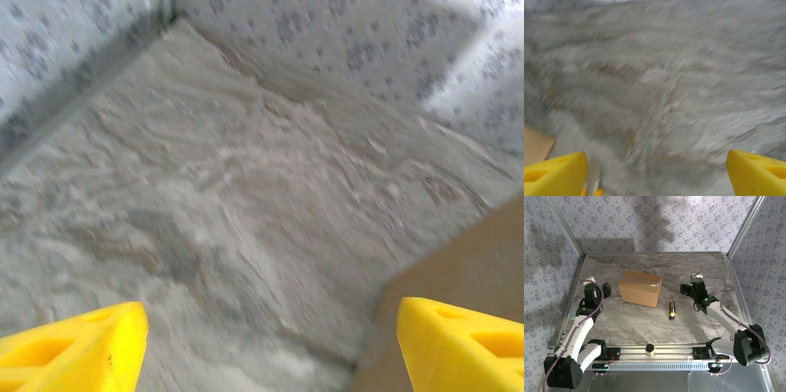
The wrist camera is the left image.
How far sideways must you move the gripper to be aligned with the box at (467,269)?
1) right 0.121 metres
2) left 0.121 metres
1
In gripper-forward terms, how far away is the box at (467,269) from the tips?
1) 0.089 metres
2) 0.132 metres
3) 0.040 metres
4) 0.060 metres
1
